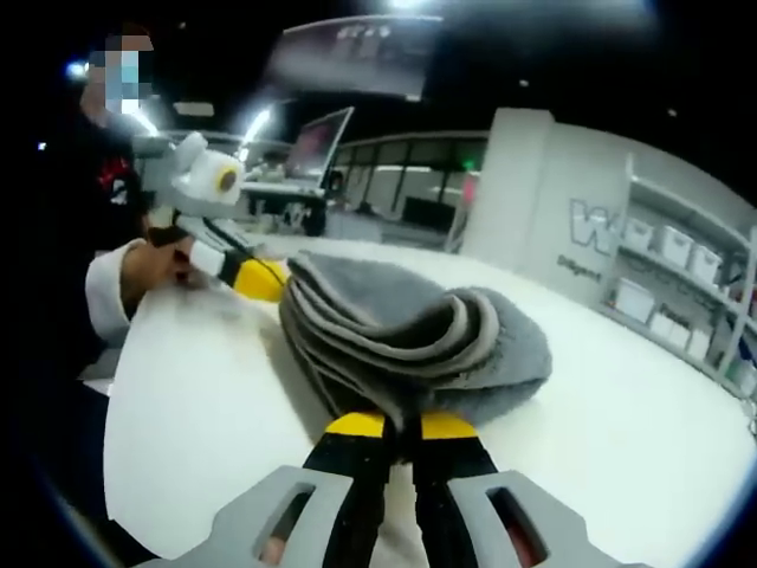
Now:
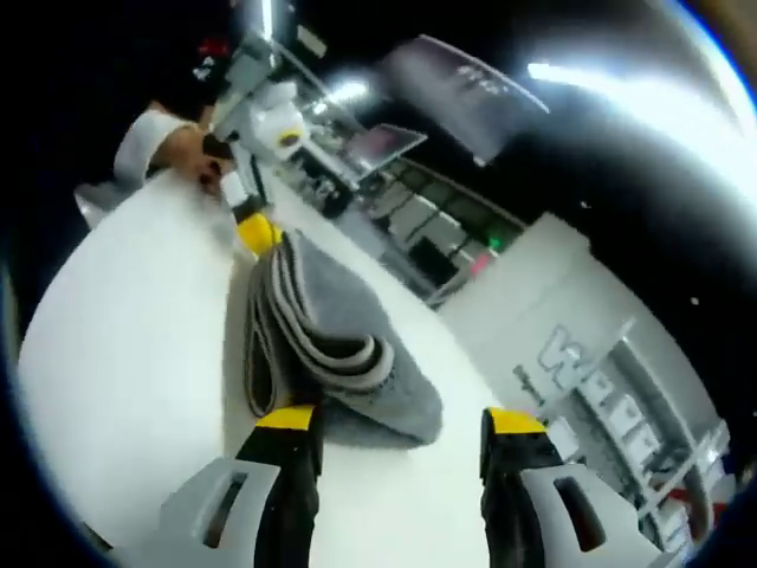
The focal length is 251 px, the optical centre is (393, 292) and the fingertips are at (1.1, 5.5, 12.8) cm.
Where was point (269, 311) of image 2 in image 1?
[323, 345]
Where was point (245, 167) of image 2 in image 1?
[203, 231]
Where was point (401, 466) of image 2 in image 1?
[535, 415]
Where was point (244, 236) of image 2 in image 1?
[246, 292]
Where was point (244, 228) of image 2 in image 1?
[241, 285]
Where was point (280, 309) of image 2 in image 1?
[332, 333]
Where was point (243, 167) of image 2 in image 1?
[201, 233]
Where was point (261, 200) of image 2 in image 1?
[240, 250]
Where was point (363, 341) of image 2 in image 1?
[450, 307]
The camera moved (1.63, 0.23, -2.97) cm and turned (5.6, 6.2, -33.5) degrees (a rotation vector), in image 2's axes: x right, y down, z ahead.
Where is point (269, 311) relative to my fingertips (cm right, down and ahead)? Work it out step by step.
Match in image 1: (323, 345)
Lens distortion: too large to triangulate
Depth: about 16.6 cm
Right of the camera: about -9.0 cm
Down from the camera: about 1.4 cm
From the fingertips = (right, down, depth) - fingertips = (-9.0, 1.4, 16.6) - (1.1, 5.5, 12.8) = (-10.1, -4.1, 3.8) cm
Would closing now pinch that exact spot? no
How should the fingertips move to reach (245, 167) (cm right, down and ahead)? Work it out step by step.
Match in image 1: (203, 231)
Lens distortion: too large to triangulate
Depth: about 20.6 cm
Right of the camera: about -15.5 cm
Down from the camera: about -13.2 cm
From the fingertips = (right, down, depth) - fingertips = (-15.5, -13.2, 20.6) - (1.1, 5.5, 12.8) = (-16.6, -18.7, 7.8) cm
Would closing now pinch that exact spot? no
